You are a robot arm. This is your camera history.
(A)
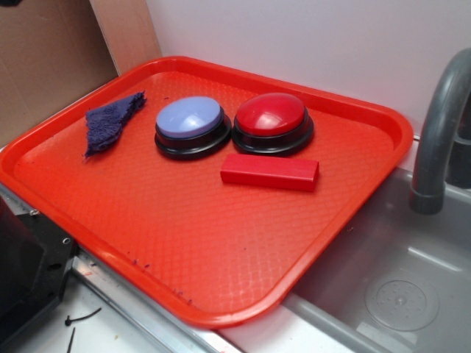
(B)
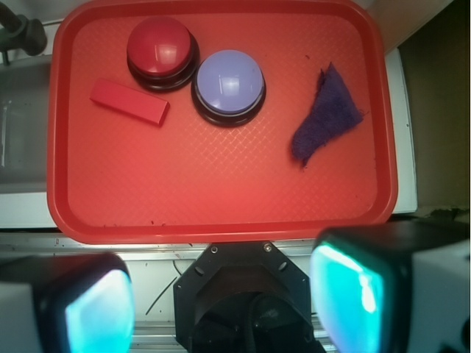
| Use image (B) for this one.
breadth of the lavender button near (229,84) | 7.7 centimetres. |
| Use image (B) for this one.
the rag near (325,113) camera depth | 28.1 centimetres. |
